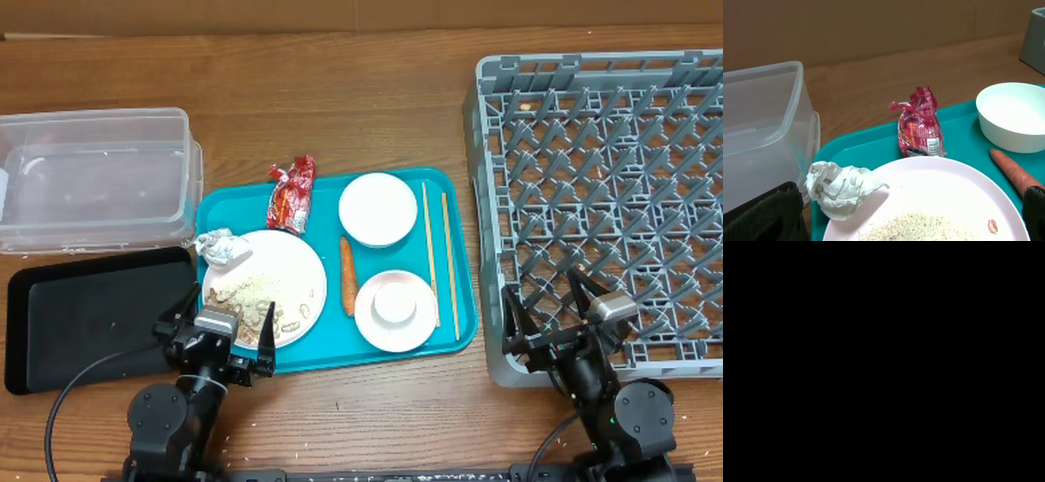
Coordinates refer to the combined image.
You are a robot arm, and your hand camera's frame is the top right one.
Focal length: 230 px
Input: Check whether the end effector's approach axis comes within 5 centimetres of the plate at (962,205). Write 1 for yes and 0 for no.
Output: 0
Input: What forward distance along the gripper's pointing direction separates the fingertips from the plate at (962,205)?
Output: Approx. 10.7 centimetres.
